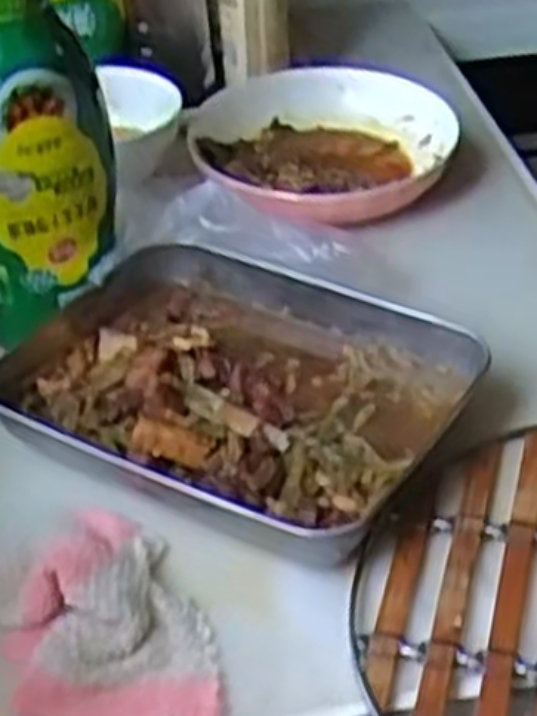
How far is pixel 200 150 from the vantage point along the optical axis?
0.95 meters

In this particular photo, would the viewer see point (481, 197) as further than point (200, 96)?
No

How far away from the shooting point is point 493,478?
666 millimetres

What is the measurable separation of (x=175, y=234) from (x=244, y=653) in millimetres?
332

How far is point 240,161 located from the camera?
3.105ft

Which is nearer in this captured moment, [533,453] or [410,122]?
[533,453]

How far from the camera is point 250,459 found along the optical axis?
0.65m

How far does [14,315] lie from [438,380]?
0.28 metres

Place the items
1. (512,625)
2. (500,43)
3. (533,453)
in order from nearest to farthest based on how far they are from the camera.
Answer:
(512,625) → (533,453) → (500,43)

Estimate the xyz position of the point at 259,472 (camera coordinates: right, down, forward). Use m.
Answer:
(-0.005, 0.063, 0.645)

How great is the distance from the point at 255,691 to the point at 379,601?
83mm

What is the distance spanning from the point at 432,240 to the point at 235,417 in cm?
26.2

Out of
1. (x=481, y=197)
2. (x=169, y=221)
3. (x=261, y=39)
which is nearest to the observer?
(x=169, y=221)

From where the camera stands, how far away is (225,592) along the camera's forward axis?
2.016 ft

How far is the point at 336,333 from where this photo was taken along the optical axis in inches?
30.27

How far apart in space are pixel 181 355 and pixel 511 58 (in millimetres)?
710

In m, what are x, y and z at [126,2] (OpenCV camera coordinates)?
(-0.112, -0.282, 0.983)

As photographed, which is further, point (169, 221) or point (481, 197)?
point (481, 197)

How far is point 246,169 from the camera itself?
3.094ft

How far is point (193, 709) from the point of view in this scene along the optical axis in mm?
553

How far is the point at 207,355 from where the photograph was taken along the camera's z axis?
0.73m

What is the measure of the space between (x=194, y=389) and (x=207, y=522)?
0.286 feet

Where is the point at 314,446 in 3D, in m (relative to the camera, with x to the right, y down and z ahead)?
(0.026, 0.050, 0.672)
